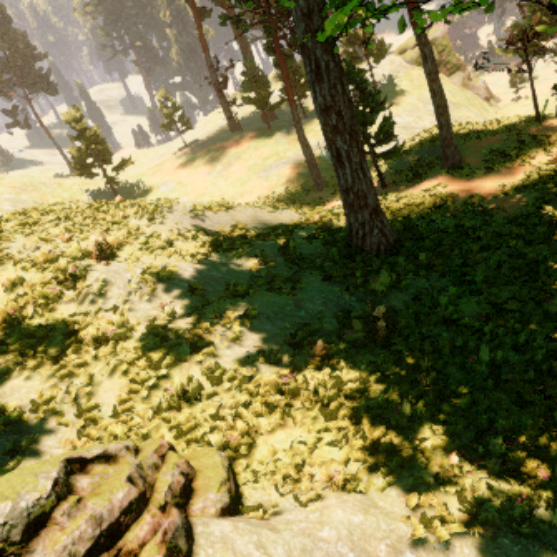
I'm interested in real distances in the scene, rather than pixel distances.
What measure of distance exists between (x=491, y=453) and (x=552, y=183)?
39.6ft

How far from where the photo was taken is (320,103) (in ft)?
42.1

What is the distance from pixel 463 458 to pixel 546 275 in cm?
636

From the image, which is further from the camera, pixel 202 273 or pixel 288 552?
pixel 202 273

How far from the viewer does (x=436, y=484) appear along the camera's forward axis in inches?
290

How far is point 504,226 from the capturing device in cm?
1454

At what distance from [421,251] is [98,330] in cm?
827

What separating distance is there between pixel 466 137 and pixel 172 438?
21.3m

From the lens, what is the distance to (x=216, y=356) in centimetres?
1028

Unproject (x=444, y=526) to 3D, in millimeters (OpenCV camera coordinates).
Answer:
(2166, 3217, 6746)

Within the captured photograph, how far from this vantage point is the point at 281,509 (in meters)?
7.23

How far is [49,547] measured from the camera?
524 cm

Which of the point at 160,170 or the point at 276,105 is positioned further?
the point at 160,170

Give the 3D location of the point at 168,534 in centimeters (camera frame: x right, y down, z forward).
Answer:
(-122, 288, 599)

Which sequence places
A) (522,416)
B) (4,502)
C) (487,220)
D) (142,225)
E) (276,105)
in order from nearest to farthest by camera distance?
(4,502) < (522,416) < (487,220) < (142,225) < (276,105)

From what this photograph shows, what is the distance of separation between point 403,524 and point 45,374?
6911mm

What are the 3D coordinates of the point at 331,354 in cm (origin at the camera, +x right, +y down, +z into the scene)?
(108, 154, 1053)

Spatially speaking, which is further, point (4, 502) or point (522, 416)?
point (522, 416)

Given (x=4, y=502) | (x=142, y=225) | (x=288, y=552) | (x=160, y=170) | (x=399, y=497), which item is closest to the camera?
(x=4, y=502)

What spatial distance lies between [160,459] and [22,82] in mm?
78088

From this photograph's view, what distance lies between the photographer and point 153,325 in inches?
439

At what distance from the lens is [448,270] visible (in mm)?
13190

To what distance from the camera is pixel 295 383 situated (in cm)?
917
